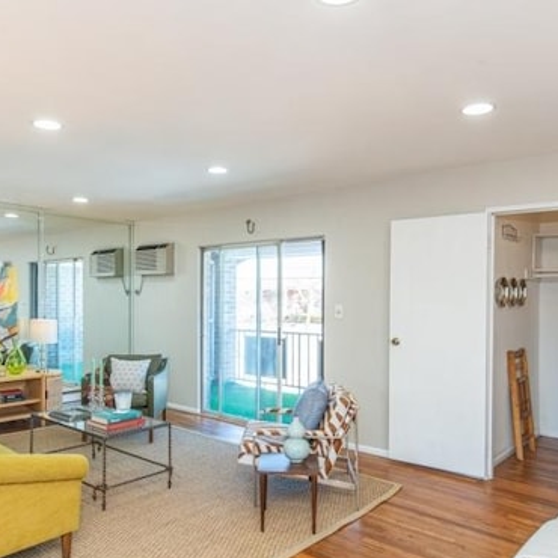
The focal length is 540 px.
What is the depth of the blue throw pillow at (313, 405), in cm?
355.3
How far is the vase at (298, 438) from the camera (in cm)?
333.6
